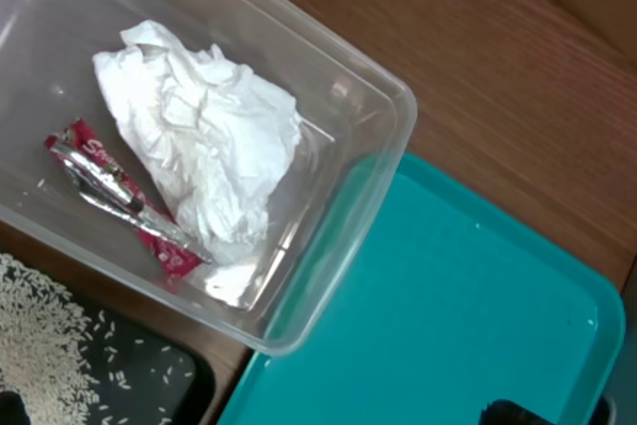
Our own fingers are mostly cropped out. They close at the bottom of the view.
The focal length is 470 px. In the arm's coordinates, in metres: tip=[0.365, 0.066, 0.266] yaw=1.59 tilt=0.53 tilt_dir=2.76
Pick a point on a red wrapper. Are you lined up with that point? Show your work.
Red wrapper: at (178, 259)
Spot straight below the gripper: (187, 321)
Gap right in the image ≈ 0.000 m
Gap up in the image ≈ 0.033 m
Image right, in the arm's axes = (cos(yaw), sin(yaw)) = (cos(1.59), sin(1.59)) = (-0.019, 1.000)
Image up, in the arm's axes = (-sin(yaw), cos(yaw)) = (-1.000, -0.019)
Move = gap right × image right + gap up × image up = 0.000 × (-0.019, 1.000) + 0.033 × (-1.000, -0.019) = (-0.033, -0.001) m
New position = tip + move = (0.365, 0.066) + (-0.033, -0.001) = (0.332, 0.065) m
Length of the move = √((-0.033)² + (-0.001)²) = 0.033 m
Lined up (within 0.02 m)? 0.033 ≥ 0.02, so no
